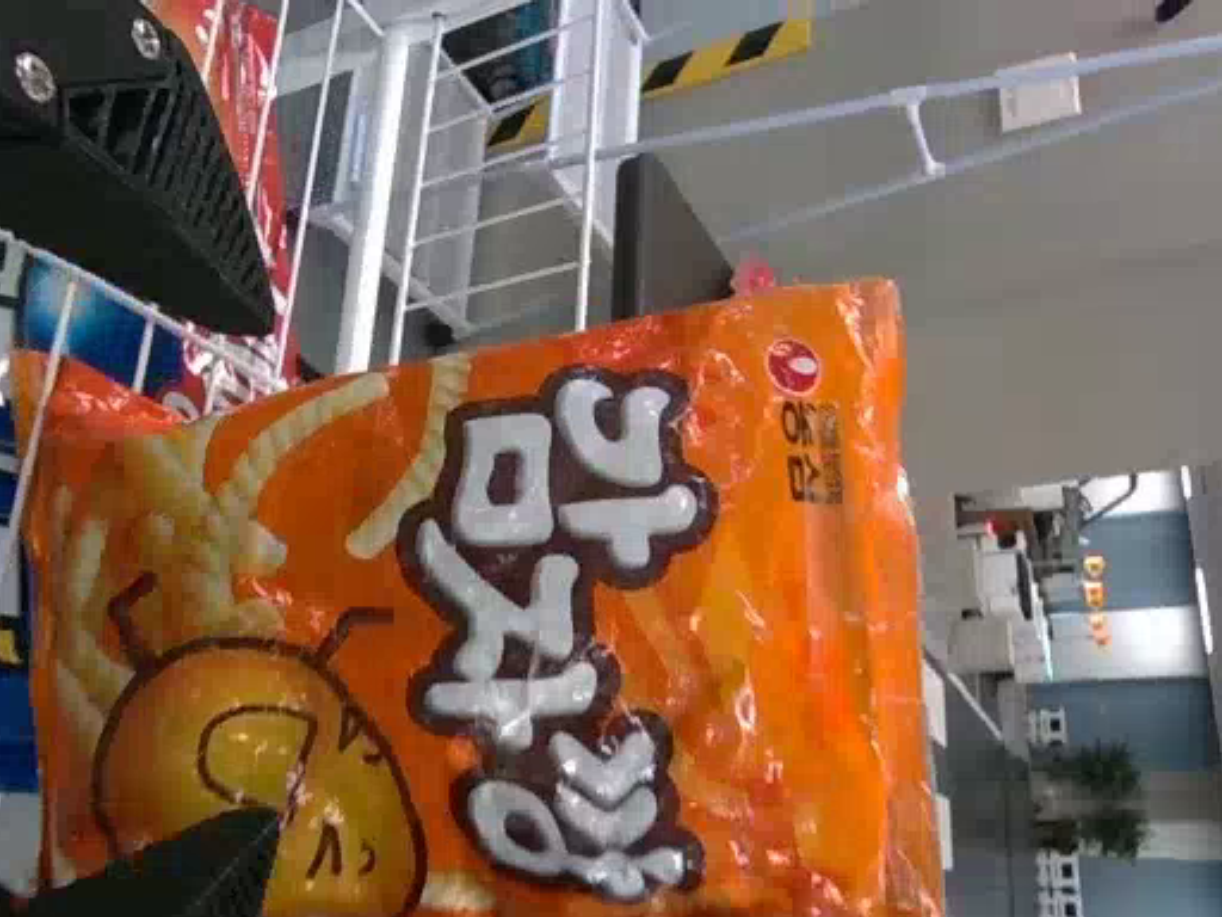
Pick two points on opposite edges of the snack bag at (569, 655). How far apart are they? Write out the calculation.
Real size ≈ 20.7 cm
Endpoints: (35, 695), (918, 630)
Size in the image = √((918 − 35)² + (695 − 630)²) = 885 px
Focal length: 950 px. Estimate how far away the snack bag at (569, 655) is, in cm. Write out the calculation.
Distance from the camera = focal length × real size ÷ size in the image = 950 × 20.7 ÷ 885 = 22.2 cm
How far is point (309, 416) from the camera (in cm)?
21.8
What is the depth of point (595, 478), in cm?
21.2
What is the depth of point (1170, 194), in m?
1.30
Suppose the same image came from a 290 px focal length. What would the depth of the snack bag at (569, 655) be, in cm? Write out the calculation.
Distance from the camera = focal length × real size ÷ size in the image = 290 × 20.7 ÷ 885 = 6.8 cm
